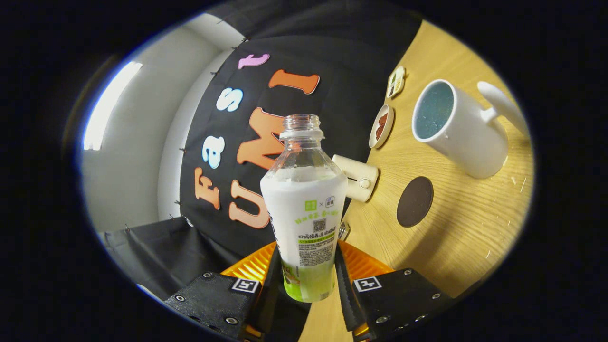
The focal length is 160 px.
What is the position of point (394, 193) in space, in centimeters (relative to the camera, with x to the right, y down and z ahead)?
(17.8, 3.8, 28.4)

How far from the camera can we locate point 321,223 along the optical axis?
89mm

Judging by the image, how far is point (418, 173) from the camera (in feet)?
0.722

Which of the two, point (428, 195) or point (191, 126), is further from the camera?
point (191, 126)

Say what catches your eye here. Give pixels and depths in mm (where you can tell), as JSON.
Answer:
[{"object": "cup", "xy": [456, 128]}, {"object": "bottle", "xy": [307, 209], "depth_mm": 84}, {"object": "dark round coaster", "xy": [415, 201], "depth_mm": 201}]

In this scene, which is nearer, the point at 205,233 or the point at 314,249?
the point at 314,249

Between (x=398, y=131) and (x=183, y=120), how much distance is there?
1.666 m

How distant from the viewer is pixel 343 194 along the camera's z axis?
0.093 metres

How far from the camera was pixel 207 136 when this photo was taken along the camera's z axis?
85.1 centimetres

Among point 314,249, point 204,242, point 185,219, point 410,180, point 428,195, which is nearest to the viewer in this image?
point 314,249

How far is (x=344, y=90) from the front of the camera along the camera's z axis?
0.618 meters

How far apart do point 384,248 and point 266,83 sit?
0.955 meters

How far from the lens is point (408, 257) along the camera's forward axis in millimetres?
151

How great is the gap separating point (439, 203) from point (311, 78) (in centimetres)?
80.5

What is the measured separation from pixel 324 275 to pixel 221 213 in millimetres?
981

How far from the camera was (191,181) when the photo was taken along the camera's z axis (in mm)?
950

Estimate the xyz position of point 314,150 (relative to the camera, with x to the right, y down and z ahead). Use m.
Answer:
(0.004, -0.019, 0.096)

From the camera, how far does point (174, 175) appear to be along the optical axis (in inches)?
43.88
